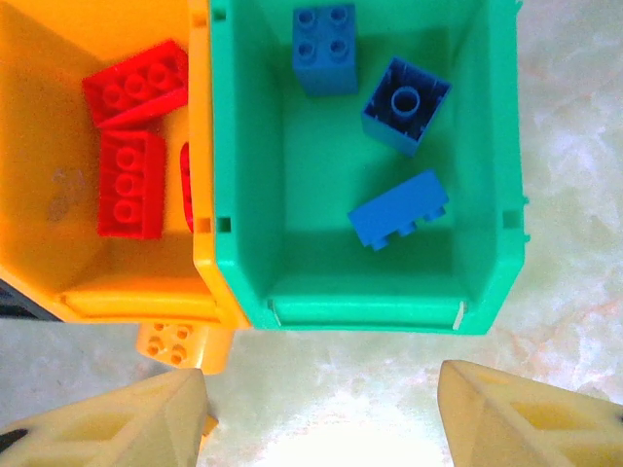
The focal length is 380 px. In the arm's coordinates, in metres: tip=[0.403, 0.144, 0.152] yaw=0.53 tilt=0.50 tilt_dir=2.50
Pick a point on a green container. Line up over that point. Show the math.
Green container: at (360, 315)
Going straight down, the gripper lands at: (360, 312)
Error right in the picture: about 0.000 m
Error up in the picture: about -0.002 m
Picture right, in the arm's axes = (cos(yaw), sin(yaw)) = (cos(0.53), sin(0.53)) = (0.863, 0.506)
Picture up, in the arm's axes = (-sin(yaw), cos(yaw)) = (-0.506, 0.863)
Move = error right * picture right + error up * picture up = 0.000 * (0.863, 0.506) + (-0.002) * (-0.506, 0.863) = (0.001, -0.002) m
Target = tip + move = (0.403, 0.144) + (0.001, -0.002) = (0.404, 0.142) m
Length of the move = sqrt(0.001^2 + (-0.002)^2) = 0.002 m
Already lined up (within 0.02 m)? 0.002 < 0.02, so yes
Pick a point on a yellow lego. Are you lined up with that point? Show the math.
Yellow lego: at (170, 342)
Going straight down, the gripper lands at: (360, 312)
Error right in the picture: about -0.118 m
Error up in the picture: about -0.024 m
Picture right, in the arm's axes = (cos(yaw), sin(yaw)) = (cos(0.53), sin(0.53)) = (0.863, 0.506)
Picture up, in the arm's axes = (-sin(yaw), cos(yaw)) = (-0.506, 0.863)
Move = error right * picture right + error up * picture up = -0.118 * (0.863, 0.506) + (-0.024) * (-0.506, 0.863) = (-0.090, -0.080) m
Target = tip + move = (0.403, 0.144) + (-0.090, -0.080) = (0.313, 0.064) m
Length of the move = sqrt((-0.090)^2 + (-0.080)^2) = 0.120 m
Lined up (within 0.02 m)? 0.120 >= 0.02, so no
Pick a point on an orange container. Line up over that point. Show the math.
Orange container: at (137, 293)
Going straight down, the gripper lands at: (360, 312)
Error right in the picture: about -0.120 m
Error up in the picture: about 0.010 m
Picture right, in the arm's axes = (cos(yaw), sin(yaw)) = (cos(0.53), sin(0.53)) = (0.863, 0.506)
Picture up, in the arm's axes = (-sin(yaw), cos(yaw)) = (-0.506, 0.863)
Move = error right * picture right + error up * picture up = -0.120 * (0.863, 0.506) + 0.010 * (-0.506, 0.863) = (-0.109, -0.052) m
Target = tip + move = (0.403, 0.144) + (-0.109, -0.052) = (0.294, 0.092) m
Length of the move = sqrt((-0.109)^2 + (-0.052)^2) = 0.121 m
Already lined up (within 0.02 m)? 0.121 >= 0.02, so no
